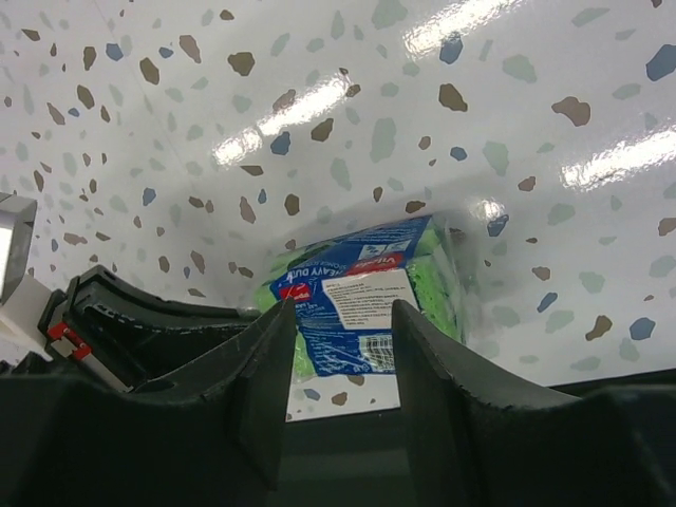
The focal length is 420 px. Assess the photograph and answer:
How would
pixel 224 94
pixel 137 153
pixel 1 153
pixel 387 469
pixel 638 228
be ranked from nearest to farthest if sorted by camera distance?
pixel 638 228 → pixel 224 94 → pixel 137 153 → pixel 387 469 → pixel 1 153

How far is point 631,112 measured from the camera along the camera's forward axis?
0.676ft

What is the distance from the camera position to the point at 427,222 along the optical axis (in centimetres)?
25.2

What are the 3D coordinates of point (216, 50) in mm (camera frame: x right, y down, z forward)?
(-86, -138, 270)

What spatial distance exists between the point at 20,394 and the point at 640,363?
30.5 cm

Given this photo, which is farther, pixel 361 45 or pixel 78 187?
pixel 78 187

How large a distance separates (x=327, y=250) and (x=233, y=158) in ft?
0.333

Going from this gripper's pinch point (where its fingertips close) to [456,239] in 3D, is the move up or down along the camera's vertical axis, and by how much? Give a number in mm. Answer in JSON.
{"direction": "up", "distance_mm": 31}

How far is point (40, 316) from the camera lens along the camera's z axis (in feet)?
0.659

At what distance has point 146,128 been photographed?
0.314 meters

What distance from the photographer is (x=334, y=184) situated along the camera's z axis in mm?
277

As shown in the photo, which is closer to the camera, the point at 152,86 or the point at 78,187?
the point at 152,86

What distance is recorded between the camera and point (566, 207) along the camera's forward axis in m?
0.233

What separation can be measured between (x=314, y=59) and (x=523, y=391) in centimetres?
23.7

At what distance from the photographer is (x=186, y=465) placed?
56 millimetres

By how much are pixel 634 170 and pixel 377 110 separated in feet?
0.469

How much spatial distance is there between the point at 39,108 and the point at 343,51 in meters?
0.275

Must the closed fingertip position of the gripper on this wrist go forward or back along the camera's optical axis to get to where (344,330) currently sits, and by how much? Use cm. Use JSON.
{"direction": "forward", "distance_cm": 9.0}

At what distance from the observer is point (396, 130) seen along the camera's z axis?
0.250 meters

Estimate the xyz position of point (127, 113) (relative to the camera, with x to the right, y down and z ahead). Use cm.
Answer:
(-16.8, -11.2, 31.4)

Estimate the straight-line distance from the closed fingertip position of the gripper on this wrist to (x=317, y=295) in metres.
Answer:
0.089

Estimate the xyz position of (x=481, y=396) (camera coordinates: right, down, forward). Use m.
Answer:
(0.021, 0.022, 0.066)

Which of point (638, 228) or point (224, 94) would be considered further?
point (224, 94)

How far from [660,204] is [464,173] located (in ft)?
0.337

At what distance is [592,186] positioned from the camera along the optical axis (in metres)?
0.224

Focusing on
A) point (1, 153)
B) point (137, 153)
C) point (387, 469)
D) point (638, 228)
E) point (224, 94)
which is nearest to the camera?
point (638, 228)

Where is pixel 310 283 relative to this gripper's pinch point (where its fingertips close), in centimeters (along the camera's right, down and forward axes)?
(-1.9, -0.4, 8.8)
